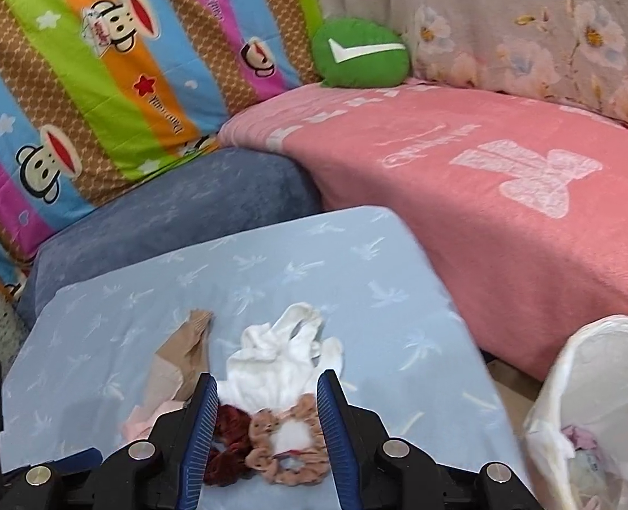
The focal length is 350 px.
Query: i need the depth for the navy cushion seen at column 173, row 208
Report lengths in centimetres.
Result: 76.7 cm.
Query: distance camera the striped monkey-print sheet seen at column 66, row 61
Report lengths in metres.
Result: 0.658 m.
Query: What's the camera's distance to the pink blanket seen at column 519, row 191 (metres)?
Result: 0.425 m.
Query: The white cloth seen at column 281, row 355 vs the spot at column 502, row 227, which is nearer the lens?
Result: The white cloth seen at column 281, row 355.
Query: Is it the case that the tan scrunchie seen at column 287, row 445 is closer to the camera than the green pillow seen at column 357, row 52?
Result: Yes.
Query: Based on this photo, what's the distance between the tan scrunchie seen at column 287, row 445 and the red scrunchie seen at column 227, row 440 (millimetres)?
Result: 48 mm.
